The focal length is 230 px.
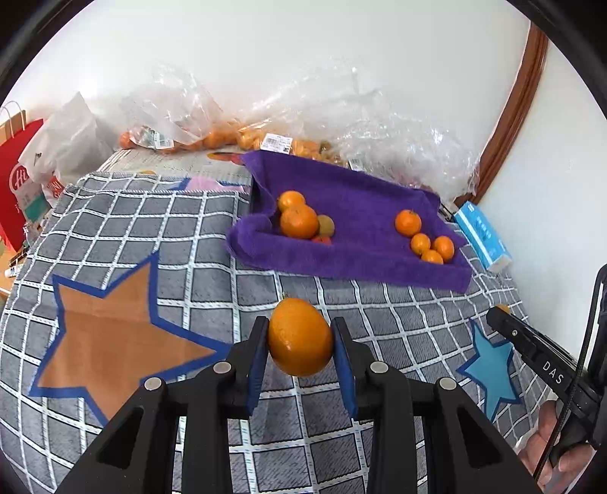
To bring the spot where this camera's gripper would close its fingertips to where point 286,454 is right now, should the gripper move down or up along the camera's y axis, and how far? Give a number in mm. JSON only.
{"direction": "down", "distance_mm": 93}

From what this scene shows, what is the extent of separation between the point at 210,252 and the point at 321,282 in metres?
0.114

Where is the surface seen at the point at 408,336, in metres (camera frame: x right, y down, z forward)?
(0.115, 0.076, 0.219)

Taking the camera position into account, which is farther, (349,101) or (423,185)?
(423,185)

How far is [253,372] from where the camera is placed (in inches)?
2.99

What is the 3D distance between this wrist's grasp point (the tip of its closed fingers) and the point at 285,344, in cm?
3.2

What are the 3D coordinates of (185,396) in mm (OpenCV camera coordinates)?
(-39, 45, 63)

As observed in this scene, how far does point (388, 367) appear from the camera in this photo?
0.074 m

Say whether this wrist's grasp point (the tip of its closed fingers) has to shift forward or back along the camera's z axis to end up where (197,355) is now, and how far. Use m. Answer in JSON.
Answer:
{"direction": "forward", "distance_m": 0.020}

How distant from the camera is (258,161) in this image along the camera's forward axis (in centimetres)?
30.1

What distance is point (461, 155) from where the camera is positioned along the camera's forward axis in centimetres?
45.6

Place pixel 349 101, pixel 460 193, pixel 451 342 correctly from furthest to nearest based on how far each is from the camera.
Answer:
pixel 460 193
pixel 349 101
pixel 451 342

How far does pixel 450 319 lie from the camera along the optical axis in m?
0.253

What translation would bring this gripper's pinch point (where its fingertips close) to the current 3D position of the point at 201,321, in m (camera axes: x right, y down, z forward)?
(-0.077, 0.010, 0.039)

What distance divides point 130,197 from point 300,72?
398 millimetres

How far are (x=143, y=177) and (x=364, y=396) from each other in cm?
35.2

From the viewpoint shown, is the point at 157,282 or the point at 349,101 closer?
the point at 157,282

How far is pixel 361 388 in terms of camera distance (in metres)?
0.068

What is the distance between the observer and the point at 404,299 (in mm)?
258

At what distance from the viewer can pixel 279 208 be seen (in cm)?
27.1

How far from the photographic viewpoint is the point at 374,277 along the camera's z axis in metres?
0.249

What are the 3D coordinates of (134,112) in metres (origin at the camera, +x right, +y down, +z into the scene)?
(-0.253, -0.232, 0.231)

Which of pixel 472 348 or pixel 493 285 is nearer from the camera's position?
pixel 472 348

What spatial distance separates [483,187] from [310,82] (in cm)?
62.6

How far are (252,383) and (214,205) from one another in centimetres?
23.5

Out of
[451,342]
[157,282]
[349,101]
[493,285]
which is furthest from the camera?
[349,101]

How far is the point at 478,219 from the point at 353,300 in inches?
15.27
